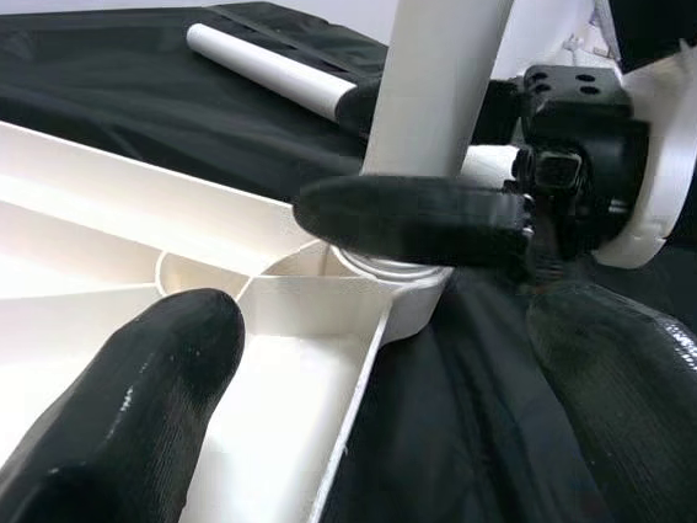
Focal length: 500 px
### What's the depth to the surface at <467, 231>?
5.7 inches

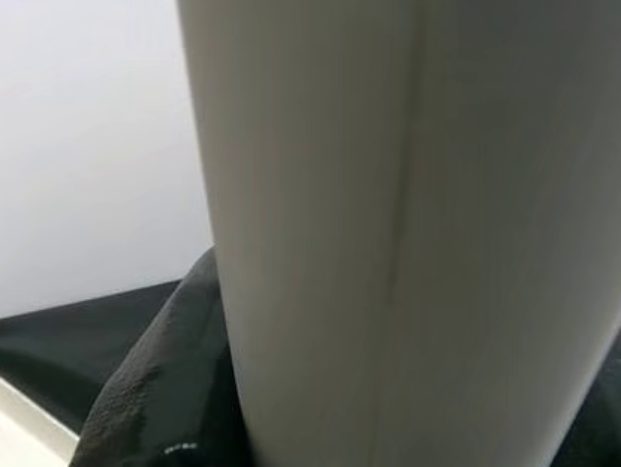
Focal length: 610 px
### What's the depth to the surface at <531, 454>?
2.3 inches

